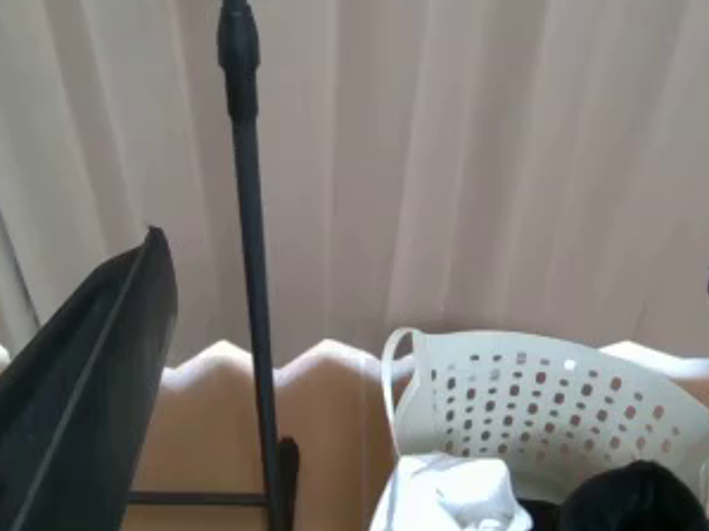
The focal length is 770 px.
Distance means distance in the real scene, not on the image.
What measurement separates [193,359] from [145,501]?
0.299 meters

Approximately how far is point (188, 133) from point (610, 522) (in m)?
0.798

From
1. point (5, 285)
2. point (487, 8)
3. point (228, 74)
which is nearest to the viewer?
point (228, 74)

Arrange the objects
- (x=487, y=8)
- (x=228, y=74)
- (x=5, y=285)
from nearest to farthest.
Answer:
(x=228, y=74) → (x=487, y=8) → (x=5, y=285)

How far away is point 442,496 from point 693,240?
68.3 cm

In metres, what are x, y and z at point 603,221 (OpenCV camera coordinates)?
(0.404, -0.070, 1.241)

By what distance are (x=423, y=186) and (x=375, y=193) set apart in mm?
77

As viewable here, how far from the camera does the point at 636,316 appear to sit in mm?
1387

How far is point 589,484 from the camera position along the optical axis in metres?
0.868

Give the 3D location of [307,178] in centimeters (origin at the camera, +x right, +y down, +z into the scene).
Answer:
(-7.3, -13.3, 121.2)

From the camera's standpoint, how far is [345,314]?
1.415m

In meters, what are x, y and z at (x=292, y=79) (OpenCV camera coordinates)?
(-0.085, -0.258, 1.095)

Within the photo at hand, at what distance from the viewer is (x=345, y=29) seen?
107.0cm

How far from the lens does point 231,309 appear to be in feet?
4.548

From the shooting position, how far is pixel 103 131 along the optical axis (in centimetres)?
112.7

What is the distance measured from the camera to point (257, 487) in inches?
49.91

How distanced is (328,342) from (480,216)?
408 mm

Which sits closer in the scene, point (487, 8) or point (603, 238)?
point (487, 8)

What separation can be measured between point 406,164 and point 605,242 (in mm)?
376

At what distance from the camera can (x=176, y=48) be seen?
1.091m

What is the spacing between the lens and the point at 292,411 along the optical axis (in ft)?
4.565

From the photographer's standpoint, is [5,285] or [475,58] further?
[5,285]

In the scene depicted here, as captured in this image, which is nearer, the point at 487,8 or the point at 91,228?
the point at 487,8
